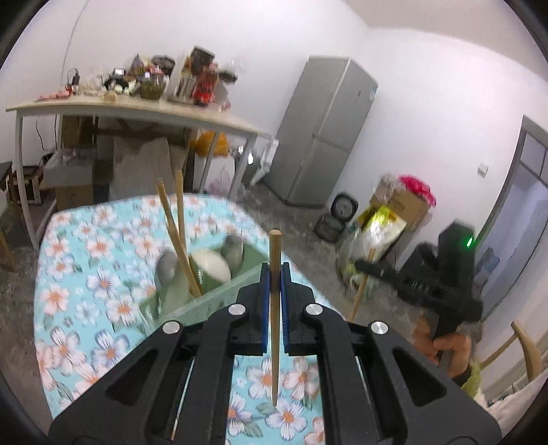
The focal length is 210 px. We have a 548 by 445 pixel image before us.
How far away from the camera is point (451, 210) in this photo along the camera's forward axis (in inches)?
55.29

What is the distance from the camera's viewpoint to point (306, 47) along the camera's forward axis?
1.804m

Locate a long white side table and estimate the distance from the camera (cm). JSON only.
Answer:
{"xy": [137, 113], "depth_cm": 55.0}

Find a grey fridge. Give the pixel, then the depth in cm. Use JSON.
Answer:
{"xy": [322, 137], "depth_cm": 188.2}

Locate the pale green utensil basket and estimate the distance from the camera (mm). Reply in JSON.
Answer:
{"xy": [219, 291], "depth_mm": 212}

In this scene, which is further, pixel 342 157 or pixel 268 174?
pixel 268 174

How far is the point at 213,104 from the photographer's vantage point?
1181 millimetres

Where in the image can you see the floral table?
[86,274]

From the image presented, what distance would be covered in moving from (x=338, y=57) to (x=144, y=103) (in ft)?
6.049

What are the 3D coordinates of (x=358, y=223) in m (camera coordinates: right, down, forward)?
(0.866, 0.054, 2.071)

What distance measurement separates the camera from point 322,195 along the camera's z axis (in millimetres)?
2409

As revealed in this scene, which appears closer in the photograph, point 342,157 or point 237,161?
point 237,161

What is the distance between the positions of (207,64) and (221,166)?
2.850 feet

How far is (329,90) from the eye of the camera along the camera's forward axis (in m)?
1.674

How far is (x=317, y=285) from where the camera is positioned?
4.187 feet

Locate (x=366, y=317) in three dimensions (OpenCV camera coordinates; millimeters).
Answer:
(576, 630, 1140)

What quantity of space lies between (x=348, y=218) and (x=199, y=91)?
1588 millimetres

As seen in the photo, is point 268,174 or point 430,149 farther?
point 268,174

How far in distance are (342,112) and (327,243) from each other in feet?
4.180

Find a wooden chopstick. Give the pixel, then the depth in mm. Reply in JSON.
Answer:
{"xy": [275, 329], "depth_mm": 130}

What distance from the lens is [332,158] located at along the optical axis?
2127 millimetres

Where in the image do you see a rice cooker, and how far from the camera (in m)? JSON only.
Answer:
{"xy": [337, 219], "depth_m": 1.920}

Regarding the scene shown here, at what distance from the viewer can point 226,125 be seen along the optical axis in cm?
74.3
